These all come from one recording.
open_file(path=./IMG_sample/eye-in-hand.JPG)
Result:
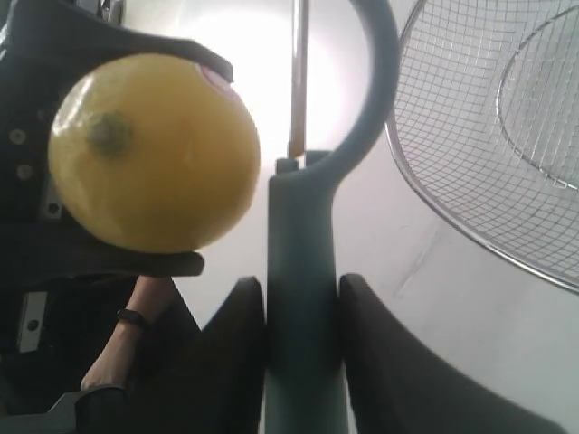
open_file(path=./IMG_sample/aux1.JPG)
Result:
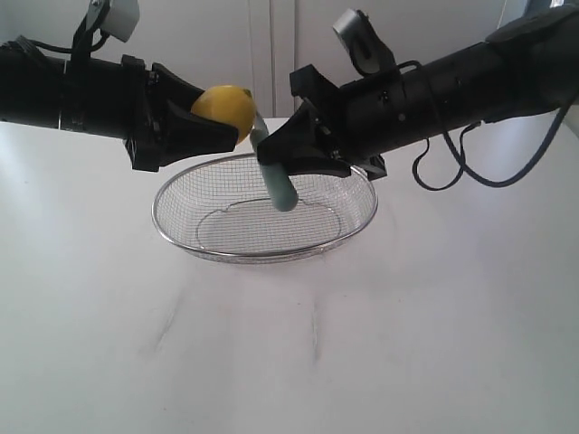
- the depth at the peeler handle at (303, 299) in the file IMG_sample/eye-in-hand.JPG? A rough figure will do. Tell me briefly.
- Maybe 104 mm.
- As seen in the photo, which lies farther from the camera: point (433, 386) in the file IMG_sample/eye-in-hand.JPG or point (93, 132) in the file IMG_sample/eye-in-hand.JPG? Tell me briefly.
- Probably point (93, 132) in the file IMG_sample/eye-in-hand.JPG.
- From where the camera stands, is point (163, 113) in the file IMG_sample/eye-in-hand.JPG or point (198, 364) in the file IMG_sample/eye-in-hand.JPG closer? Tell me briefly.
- Closer: point (198, 364) in the file IMG_sample/eye-in-hand.JPG
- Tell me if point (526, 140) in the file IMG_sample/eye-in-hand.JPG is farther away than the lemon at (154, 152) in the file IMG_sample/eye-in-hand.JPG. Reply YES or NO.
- YES
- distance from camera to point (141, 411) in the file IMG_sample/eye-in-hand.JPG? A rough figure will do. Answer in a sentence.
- It's 62 mm away.
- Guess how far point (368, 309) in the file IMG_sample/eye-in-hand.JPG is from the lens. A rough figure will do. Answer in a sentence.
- I'd say 93 mm.
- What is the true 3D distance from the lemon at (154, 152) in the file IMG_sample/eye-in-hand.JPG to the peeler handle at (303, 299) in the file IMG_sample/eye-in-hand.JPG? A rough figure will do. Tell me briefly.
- Close to 49 mm.
